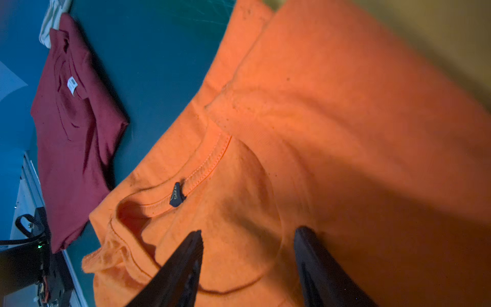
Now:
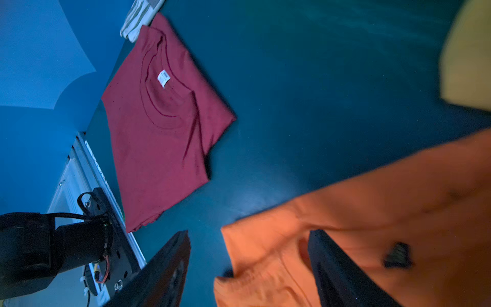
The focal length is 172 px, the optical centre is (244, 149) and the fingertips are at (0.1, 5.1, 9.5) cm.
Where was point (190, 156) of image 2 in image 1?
[88, 169]
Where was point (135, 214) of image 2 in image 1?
[57, 233]
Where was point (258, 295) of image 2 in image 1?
out of view
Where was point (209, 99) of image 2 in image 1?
[99, 105]
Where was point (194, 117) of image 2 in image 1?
[89, 126]
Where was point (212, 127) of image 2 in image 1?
[104, 135]
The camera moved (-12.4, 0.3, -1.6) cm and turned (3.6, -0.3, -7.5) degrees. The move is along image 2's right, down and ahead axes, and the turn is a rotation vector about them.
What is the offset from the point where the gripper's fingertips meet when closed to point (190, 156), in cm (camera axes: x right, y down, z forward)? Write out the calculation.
Same point in image 1: (88, 169)
Lens distortion: small
With the camera's turn undone = (88, 169) rotated by (-3.6, 0.3, 7.5) degrees = (87, 159)
Parallax in x = 87 - 190 = -103 px
Pixels from centre = 87 - 244 = -157 px
Depth = (focal length * move right - pixels from centre * move ahead) / parallax = (172 * (-12.4) - (-157) * (-1.6)) / (-103) = (-2132.8 - 251.2) / (-103) = -2384 / (-103) = 23.1 cm
Right of the camera = (x - centre x) * depth / focal length = (190 - 244) * 23.1 / 172 = -7.3 cm
Down from the camera = (y - centre y) * depth / focal length = (156 - 149) * 23.1 / 172 = 0.9 cm
Offset = (right, down, depth) - fingertips = (-7.3, 0.9, 23.1) - (0.1, 5.1, 9.5) = (-7.4, -4.2, 13.6) cm
Between the fingers? no
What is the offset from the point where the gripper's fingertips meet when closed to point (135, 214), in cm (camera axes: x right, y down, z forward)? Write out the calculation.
Same point in image 1: (57, 233)
Lens distortion: small
With the camera's turn undone = (57, 233) rotated by (-3.6, 0.3, 7.5) degrees = (43, 220)
Parallax in x = 43 - 135 = -92 px
Pixels from centre = 43 - 244 = -201 px
Depth = (focal length * move right - pixels from centre * move ahead) / parallax = (172 * (-12.4) - (-201) * (-1.6)) / (-92) = (-2132.8 - 321.6) / (-92) = -2454.4 / (-92) = 26.7 cm
Right of the camera: about -17.0 cm
Down from the camera: about 9.5 cm
Offset = (right, down, depth) - fingertips = (-17.0, 9.5, 26.7) - (0.1, 5.1, 9.5) = (-17.1, 4.4, 17.2) cm
Between the fingers? no
